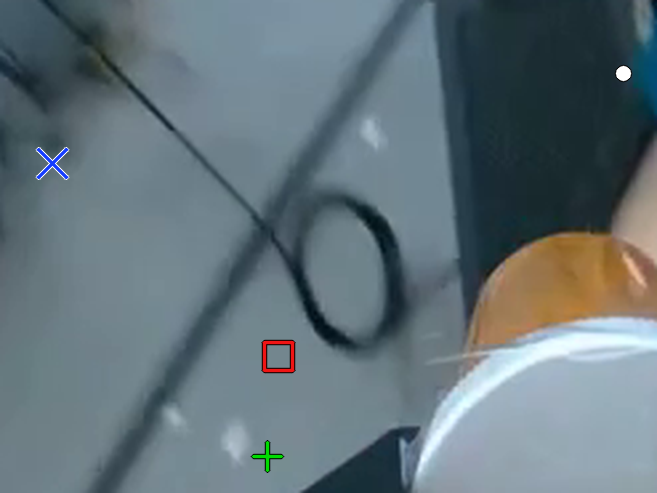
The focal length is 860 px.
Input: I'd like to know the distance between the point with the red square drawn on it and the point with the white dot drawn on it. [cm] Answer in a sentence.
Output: The distance separating the point with the red square drawn on it and the point with the white dot drawn on it is roughly 107 cm.
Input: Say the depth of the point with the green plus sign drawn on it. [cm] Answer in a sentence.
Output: Looking through the camera, the point with the green plus sign drawn on it is about 168 cm away.
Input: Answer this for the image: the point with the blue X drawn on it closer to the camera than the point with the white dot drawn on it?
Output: No
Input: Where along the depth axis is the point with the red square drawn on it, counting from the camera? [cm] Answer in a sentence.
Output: The camera sees the point with the red square drawn on it at a depth of 180 cm.
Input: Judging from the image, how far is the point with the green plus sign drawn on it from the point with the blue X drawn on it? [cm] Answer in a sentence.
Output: distance from the point with the green plus sign drawn on it to the point with the blue X drawn on it is roughly 124 cm
